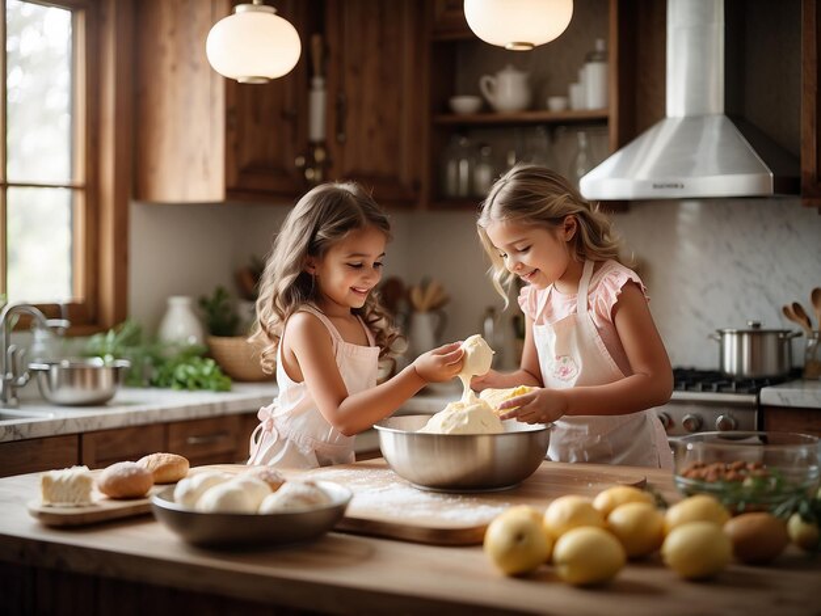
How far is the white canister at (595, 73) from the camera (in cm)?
447.3
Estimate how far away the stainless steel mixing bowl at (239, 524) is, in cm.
169.5
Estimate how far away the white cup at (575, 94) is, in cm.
456.2
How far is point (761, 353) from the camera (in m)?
4.059
